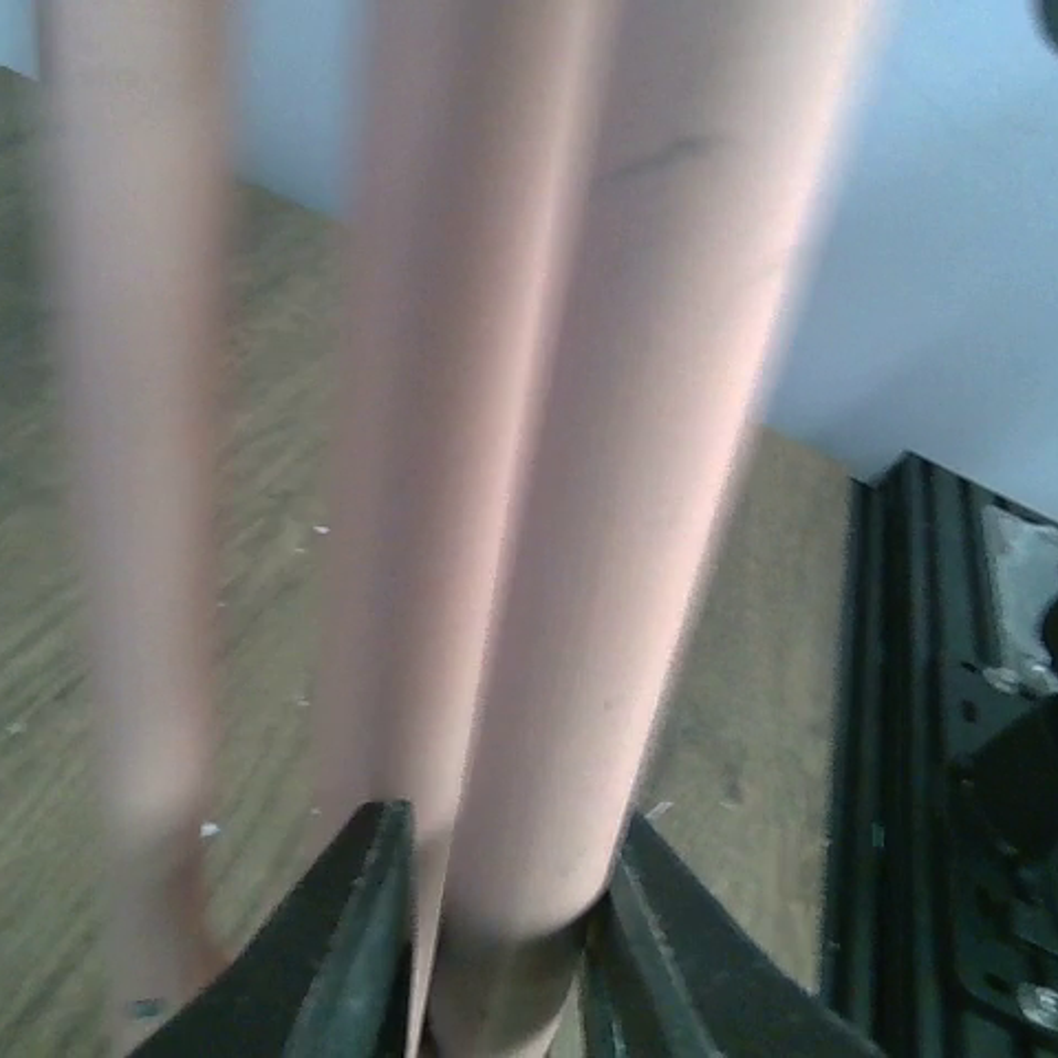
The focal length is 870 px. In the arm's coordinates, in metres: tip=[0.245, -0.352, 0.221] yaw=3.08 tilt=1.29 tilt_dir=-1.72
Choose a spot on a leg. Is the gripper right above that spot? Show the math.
Leg: pixel (728, 89)
Going straight down, the gripper lands at: (494, 851)
Offset right in the image ≈ -0.008 m (measured parallel to the ground, though from here the point appears right of the landing spot)
Offset up in the image ≈ 0.009 m
Image right, in the arm's axes = (cos(yaw), sin(yaw)) = (cos(3.08), sin(3.08)) = (-0.998, 0.062)
Image up, in the arm's axes = (-sin(yaw), cos(yaw)) = (-0.062, -0.998)
Move = offset right × image right + offset up × image up = -0.008 × (-0.998, 0.062) + 0.009 × (-0.062, -0.998) = (0.007, -0.009) m
Goal = tip + move = (0.245, -0.352) + (0.007, -0.009) = (0.252, -0.361) m
Distance to move = √(0.007² + (-0.009)²) = 0.011 m
Lined up (within 0.02 m)? 0.011 < 0.02, so yes
